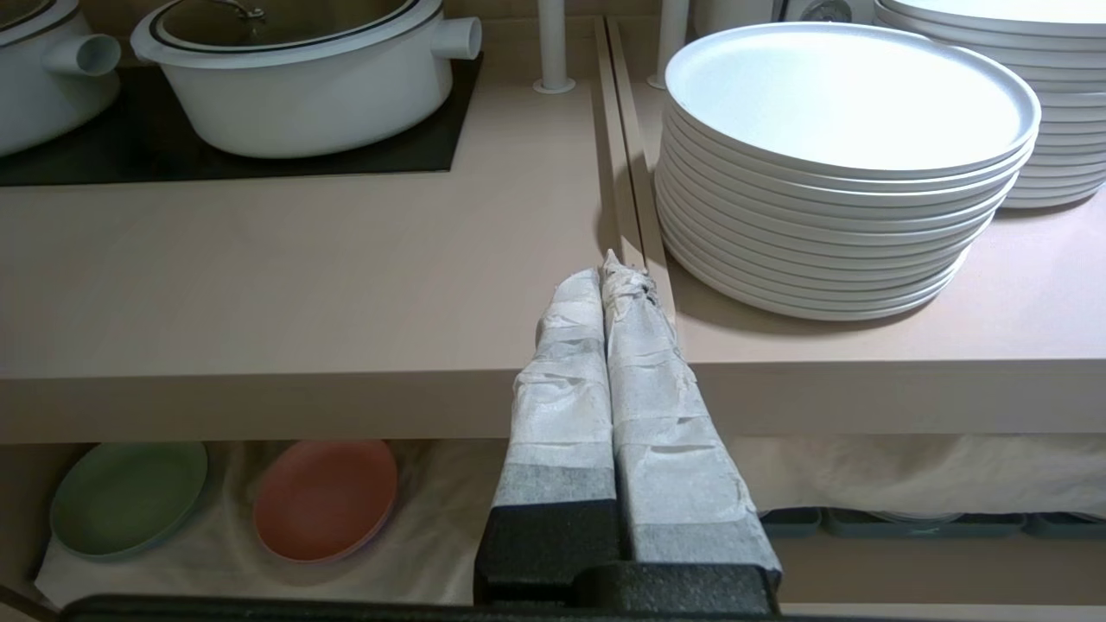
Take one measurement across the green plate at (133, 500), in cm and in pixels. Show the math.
Real size ≈ 18.7 cm
Opposite edges: (52, 502), (196, 500)
Size in pixels = √((196 - 52)² + (502 - 500)²) = 144 px
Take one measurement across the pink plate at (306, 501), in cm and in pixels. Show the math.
Real size ≈ 19.1 cm
Opposite edges: (255, 502), (394, 500)
Size in pixels = √((394 - 255)² + (502 - 500)²) = 139 px
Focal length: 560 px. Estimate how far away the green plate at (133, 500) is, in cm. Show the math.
Distance from the camera = focal length · real size / size in pixels = 560 · 18.7 / 144 = 72.7 cm
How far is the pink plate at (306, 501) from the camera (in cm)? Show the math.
Distance from the camera = focal length · real size / size in pixels = 560 · 19.1 / 139 = 76.9 cm
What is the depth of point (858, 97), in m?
0.38
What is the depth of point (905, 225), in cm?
32.6
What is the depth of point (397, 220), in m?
0.51
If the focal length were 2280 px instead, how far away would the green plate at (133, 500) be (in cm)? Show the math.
Distance from the camera = focal length · real size / size in pixels = 2280 · 18.7 / 144 = 296.1 cm
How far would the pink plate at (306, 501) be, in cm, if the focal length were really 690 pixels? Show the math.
Distance from the camera = focal length · real size / size in pixels = 690 · 19.1 / 139 = 94.8 cm
